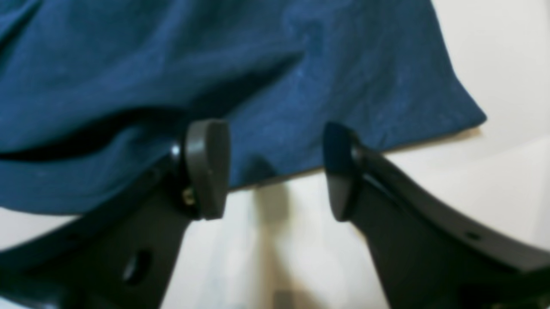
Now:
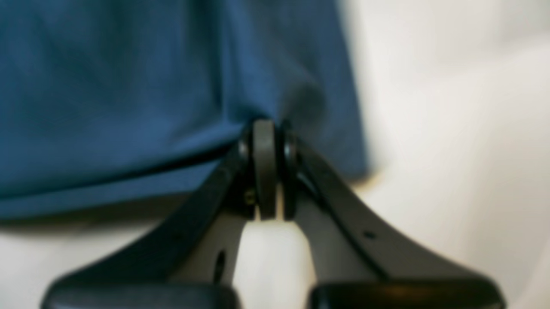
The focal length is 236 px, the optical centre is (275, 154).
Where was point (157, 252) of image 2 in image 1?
on the gripper
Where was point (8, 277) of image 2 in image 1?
out of view
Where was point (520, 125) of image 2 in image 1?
out of view
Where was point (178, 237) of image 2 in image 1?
on the gripper
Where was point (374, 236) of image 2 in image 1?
on the gripper
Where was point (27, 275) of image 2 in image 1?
out of view
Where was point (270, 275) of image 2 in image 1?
out of view
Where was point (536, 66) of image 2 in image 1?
out of view
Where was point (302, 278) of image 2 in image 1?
out of view
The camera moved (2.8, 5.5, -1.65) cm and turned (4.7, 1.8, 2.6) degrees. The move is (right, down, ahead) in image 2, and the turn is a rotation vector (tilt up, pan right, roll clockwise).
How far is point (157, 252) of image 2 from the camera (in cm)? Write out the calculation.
In image 1: it moves with the camera, so can't triangulate
Estimated depth ≈ 5.1 cm
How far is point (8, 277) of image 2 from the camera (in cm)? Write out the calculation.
In image 1: out of view, so can't triangulate
Estimated depth ≈ 14.3 cm
